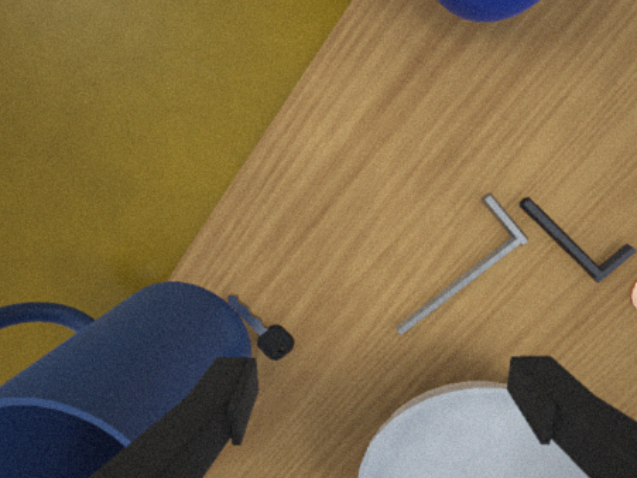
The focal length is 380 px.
Of the bowl located at 466,450 and the mug located at 76,379, the one in front from the camera's view is the mug.
distance from the bowl located at 466,450 to pixel 188,309 is roughly 183 millimetres
The mug located at 76,379 lies at a distance from the hex key located at 478,267 of about 179 millimetres.
From the viewpoint of this photo, the hex key located at 478,267 is 194 millimetres away.
As the crow flies, pixel 473,333 to pixel 230,310 is 138 millimetres.
Measured from the camera, pixel 362,284 is 209 millimetres away.
From where the picture was taken, pixel 3,342 is about 249 millimetres away.
